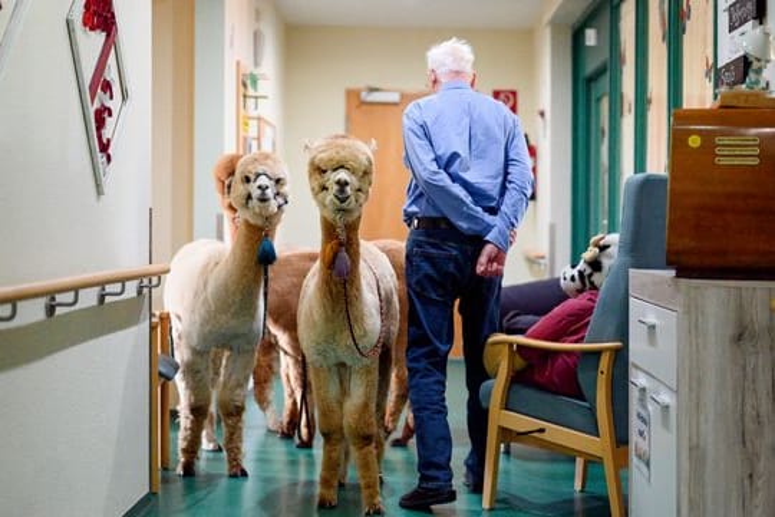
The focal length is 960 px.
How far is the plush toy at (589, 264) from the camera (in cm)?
370.7
